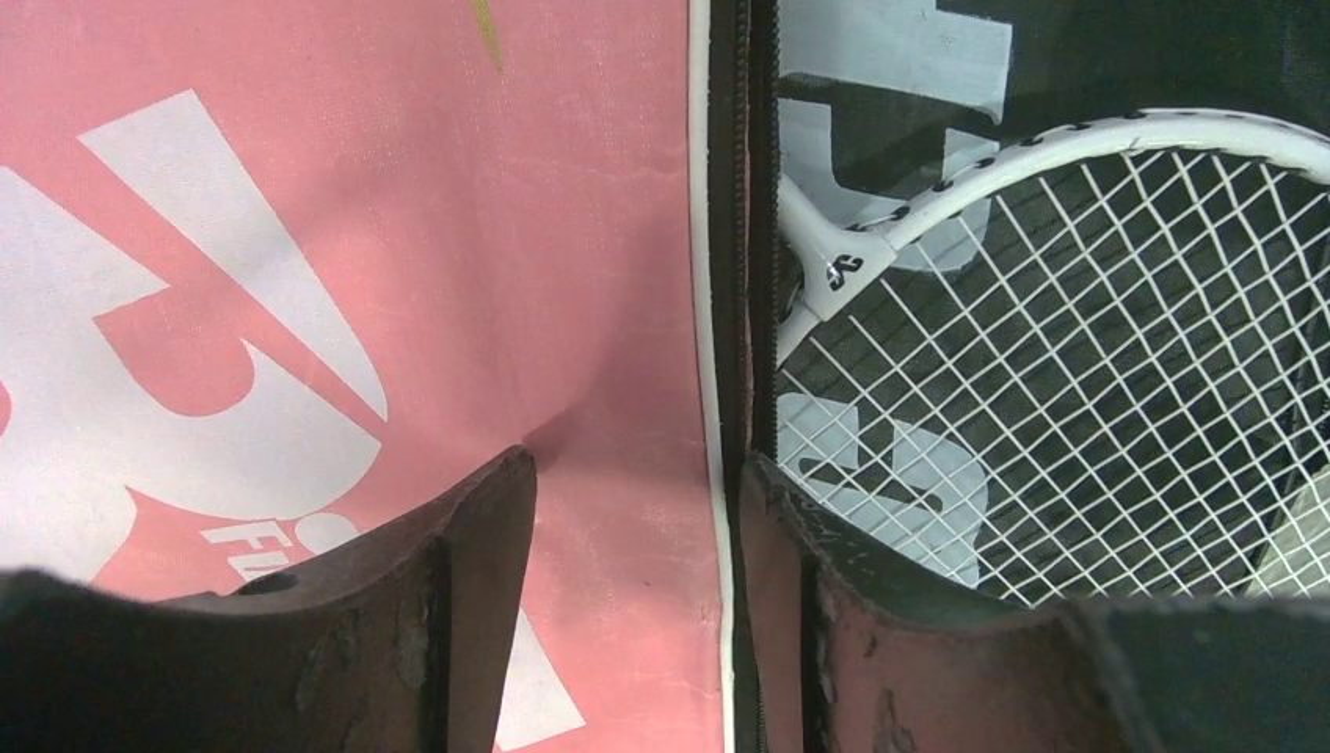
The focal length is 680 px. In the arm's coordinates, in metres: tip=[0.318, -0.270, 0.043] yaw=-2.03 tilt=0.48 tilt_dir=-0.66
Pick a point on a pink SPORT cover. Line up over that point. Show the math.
Pink SPORT cover: at (348, 251)
Spot straight below the gripper: (635, 460)
Offset right in the image ≈ -0.056 m
Offset up in the image ≈ 0.045 m
Image right, in the arm's axes = (cos(yaw), sin(yaw)) = (cos(-2.03), sin(-2.03)) = (-0.443, -0.896)
Image up, in the arm's axes = (-sin(yaw), cos(yaw)) = (0.896, -0.443)
Move = offset right * image right + offset up * image up = -0.056 * (-0.443, -0.896) + 0.045 * (0.896, -0.443) = (0.065, 0.030) m
Goal = tip + move = (0.318, -0.270) + (0.065, 0.030) = (0.383, -0.240) m
Length of the move = sqrt(0.065^2 + 0.030^2) = 0.072 m
Lined up before moving (within 0.02 m)? 0.072 >= 0.02, so no
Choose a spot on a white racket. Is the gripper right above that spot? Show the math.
White racket: at (1054, 341)
Spot straight below the gripper: (635, 460)
Offset right in the image ≈ 0.109 m
Offset up in the image ≈ 0.016 m
Image right, in the arm's axes = (cos(yaw), sin(yaw)) = (cos(-2.03), sin(-2.03)) = (-0.443, -0.896)
Image up, in the arm's axes = (-sin(yaw), cos(yaw)) = (0.896, -0.443)
Move = offset right * image right + offset up * image up = 0.109 * (-0.443, -0.896) + 0.016 * (0.896, -0.443) = (-0.034, -0.105) m
Goal = tip + move = (0.318, -0.270) + (-0.034, -0.105) = (0.284, -0.375) m
Length of the move = sqrt((-0.034)^2 + (-0.105)^2) = 0.110 m
Lined up (within 0.02 m)? 0.110 >= 0.02, so no
